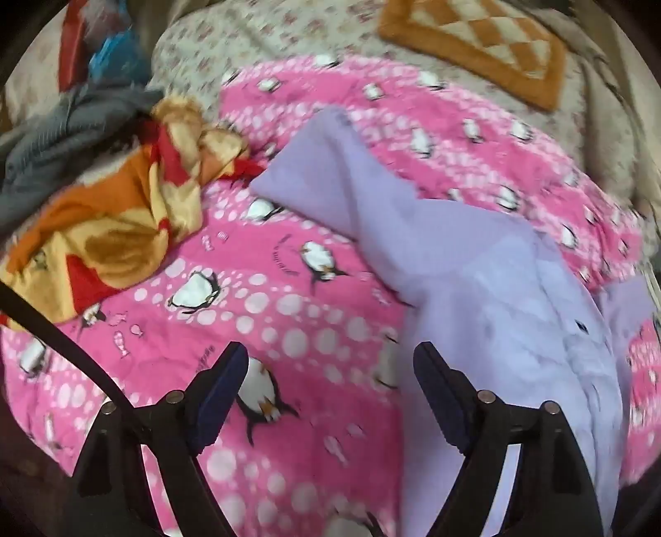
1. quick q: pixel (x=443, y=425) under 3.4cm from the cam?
no
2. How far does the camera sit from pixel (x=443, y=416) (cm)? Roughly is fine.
Somewhere near 7cm.
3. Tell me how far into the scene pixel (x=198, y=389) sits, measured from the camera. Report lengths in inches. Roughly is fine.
Roughly 3in.
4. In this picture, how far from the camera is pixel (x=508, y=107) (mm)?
323mm.
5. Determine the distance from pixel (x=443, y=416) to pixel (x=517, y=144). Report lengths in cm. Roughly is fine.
The distance is about 47cm.
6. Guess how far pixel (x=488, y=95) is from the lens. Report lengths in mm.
The camera is 324mm from pixel (x=488, y=95).
